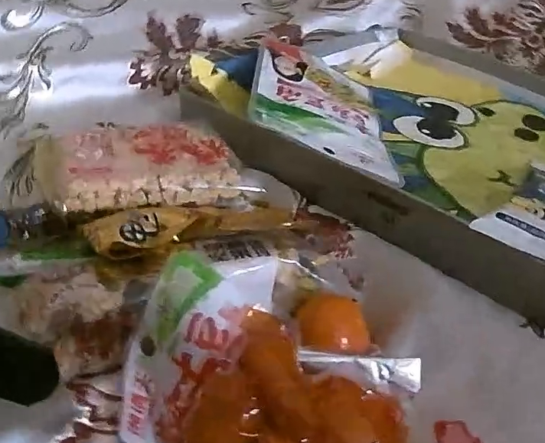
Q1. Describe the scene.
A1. Several packaged snacks lie on a pale, shiny cloth with a dark floral pattern. To the right is a shallow grey box with a cartoon face inside and a packet resting on its edge. A dark rounded tip shows at the left edge.

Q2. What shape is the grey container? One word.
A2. Rectangular

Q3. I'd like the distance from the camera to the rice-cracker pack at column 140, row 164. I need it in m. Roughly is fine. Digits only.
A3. 0.28

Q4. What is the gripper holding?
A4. Nothing that can be seen

